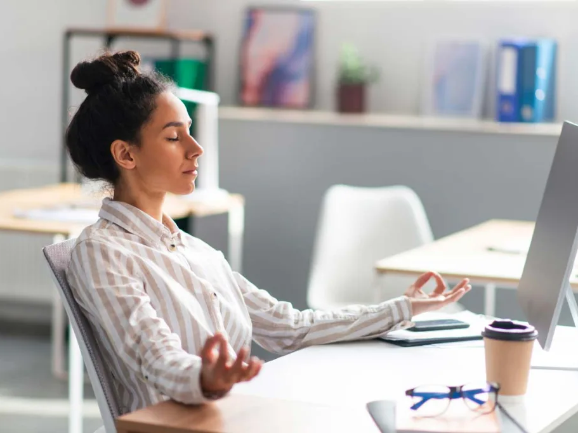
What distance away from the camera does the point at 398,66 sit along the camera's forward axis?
4.42 meters

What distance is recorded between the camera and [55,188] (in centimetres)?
446

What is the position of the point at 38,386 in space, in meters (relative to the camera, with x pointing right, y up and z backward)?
(-0.98, -0.66, -3.95)

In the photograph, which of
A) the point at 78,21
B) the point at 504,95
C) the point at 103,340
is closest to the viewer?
the point at 103,340

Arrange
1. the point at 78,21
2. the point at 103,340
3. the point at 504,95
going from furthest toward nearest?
the point at 78,21
the point at 504,95
the point at 103,340

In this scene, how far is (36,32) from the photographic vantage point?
16.3ft

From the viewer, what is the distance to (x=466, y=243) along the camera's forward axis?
3286 millimetres

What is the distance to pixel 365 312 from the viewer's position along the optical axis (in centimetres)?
194

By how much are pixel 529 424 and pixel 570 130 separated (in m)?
0.67

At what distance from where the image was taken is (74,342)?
325 cm

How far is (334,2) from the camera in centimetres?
448

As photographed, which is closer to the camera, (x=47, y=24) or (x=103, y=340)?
(x=103, y=340)

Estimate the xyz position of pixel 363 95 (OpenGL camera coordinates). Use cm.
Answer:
(32, 52, -438)

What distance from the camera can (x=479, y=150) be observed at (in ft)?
13.2

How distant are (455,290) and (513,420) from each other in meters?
0.47

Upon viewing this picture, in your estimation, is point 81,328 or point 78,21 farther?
point 78,21

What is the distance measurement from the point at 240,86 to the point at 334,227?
1181mm

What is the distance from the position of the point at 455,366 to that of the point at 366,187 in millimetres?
2507

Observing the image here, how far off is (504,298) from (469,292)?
0.46 ft

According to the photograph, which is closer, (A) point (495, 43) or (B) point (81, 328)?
(B) point (81, 328)

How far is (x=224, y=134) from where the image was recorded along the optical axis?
14.6 ft

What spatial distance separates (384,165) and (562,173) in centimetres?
233

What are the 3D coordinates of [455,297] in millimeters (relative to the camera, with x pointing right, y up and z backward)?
(310, -151, -1890)
